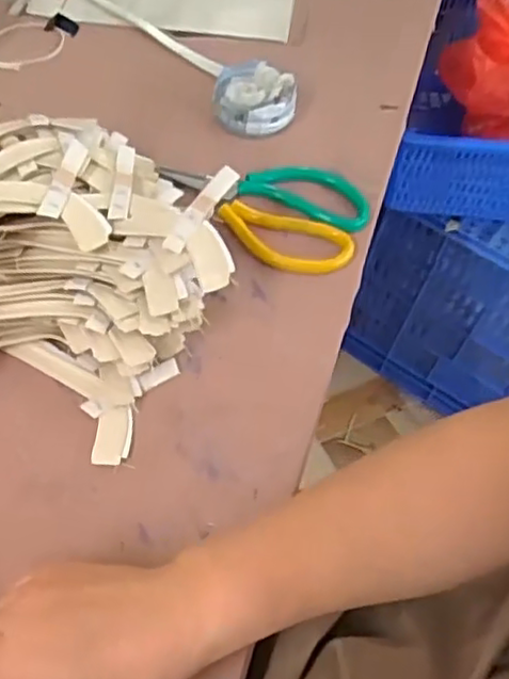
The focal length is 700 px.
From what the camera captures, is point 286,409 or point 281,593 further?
point 286,409

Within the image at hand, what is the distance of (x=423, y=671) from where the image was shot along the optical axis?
1.326 ft

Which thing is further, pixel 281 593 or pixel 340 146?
pixel 340 146

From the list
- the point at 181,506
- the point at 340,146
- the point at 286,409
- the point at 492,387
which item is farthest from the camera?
the point at 492,387

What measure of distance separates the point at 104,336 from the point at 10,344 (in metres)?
0.071

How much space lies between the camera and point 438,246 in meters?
1.088

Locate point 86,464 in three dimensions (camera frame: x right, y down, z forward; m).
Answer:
(-0.106, 0.079, 0.425)

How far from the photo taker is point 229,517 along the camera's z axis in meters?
0.417

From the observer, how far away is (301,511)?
1.146ft

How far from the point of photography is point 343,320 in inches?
20.48

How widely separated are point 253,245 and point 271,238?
0.016 meters

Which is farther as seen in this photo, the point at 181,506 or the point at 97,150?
the point at 97,150

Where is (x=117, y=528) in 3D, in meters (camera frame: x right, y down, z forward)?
(-0.082, 0.113, 0.405)

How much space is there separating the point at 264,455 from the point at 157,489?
0.071 metres

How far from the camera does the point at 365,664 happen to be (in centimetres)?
39.5

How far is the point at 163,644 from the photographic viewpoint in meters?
0.309

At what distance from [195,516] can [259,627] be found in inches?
4.00

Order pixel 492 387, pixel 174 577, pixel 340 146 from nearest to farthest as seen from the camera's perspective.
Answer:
pixel 174 577 → pixel 340 146 → pixel 492 387

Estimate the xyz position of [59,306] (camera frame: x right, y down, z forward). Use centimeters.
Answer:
(-12.8, -2.1, 44.0)

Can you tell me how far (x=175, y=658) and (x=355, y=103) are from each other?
518 mm

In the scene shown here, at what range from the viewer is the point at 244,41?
693 mm

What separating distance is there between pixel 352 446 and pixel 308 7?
2.387 ft

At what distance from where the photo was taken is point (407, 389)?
1309mm
